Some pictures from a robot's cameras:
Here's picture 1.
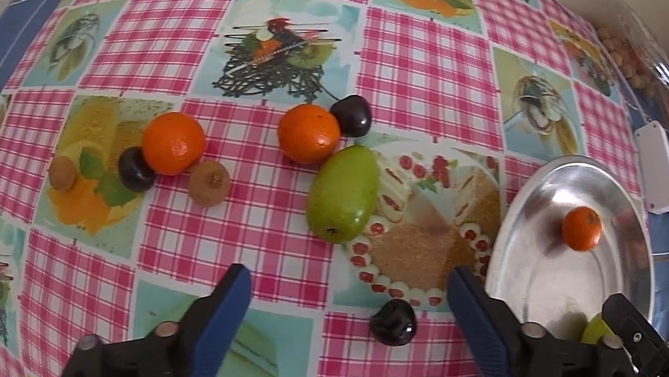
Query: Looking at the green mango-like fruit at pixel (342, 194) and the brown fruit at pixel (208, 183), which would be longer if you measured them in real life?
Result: The green mango-like fruit.
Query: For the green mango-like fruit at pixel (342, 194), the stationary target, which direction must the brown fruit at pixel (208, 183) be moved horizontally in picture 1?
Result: Right.
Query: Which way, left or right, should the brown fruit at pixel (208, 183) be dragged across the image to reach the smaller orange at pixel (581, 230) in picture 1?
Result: Right.
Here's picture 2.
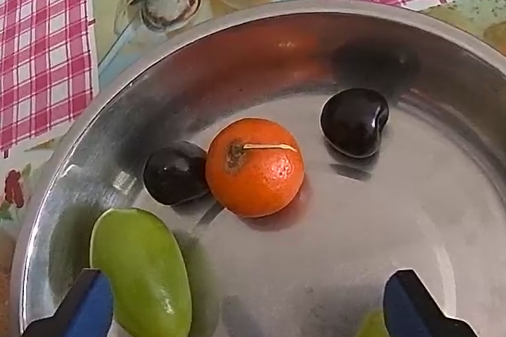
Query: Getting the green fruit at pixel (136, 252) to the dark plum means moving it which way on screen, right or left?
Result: Right.
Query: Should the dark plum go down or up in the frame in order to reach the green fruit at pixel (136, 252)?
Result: Down.
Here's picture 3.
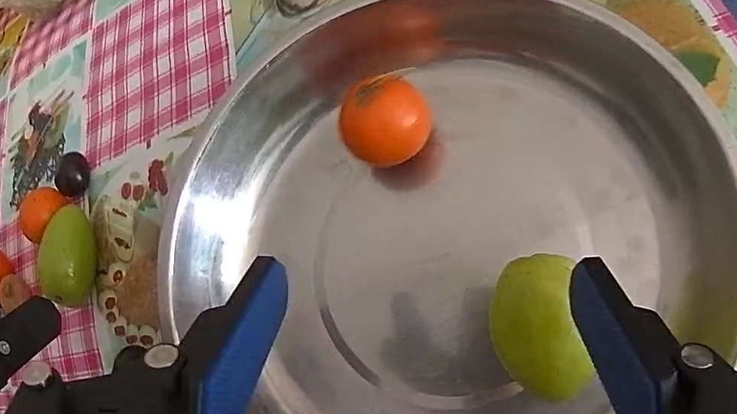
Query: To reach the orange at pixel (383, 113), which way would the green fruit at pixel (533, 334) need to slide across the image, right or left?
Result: Left.
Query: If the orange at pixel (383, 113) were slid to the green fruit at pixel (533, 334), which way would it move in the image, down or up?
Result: Down.
